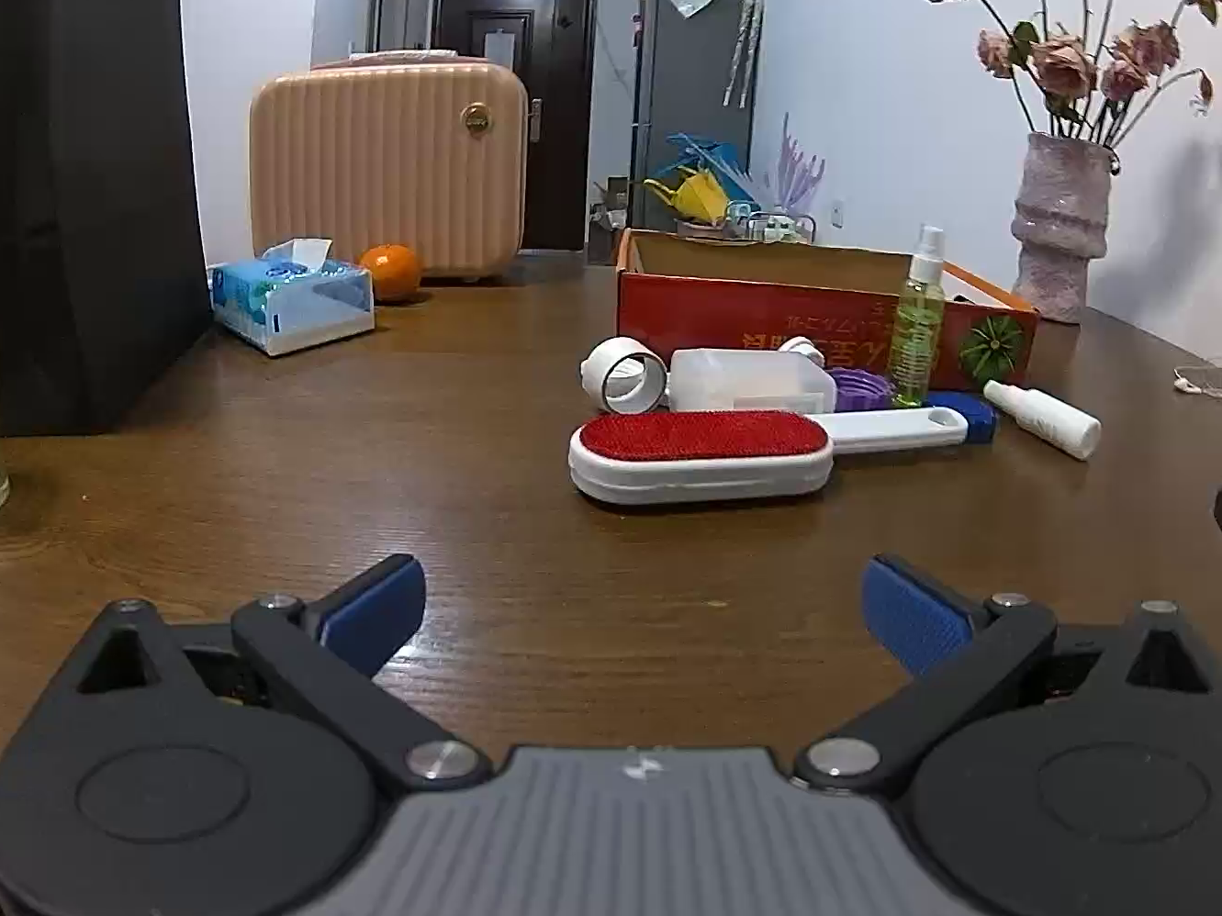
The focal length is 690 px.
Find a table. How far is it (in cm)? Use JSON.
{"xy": [191, 513], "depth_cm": 27.4}
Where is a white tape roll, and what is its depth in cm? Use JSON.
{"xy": [627, 375], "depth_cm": 43.0}
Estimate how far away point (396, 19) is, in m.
3.672
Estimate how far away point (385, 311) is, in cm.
60.7
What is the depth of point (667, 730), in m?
0.194
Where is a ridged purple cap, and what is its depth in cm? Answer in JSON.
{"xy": [866, 386], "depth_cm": 43.9}
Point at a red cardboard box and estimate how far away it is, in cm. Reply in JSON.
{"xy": [742, 320], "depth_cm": 47.7}
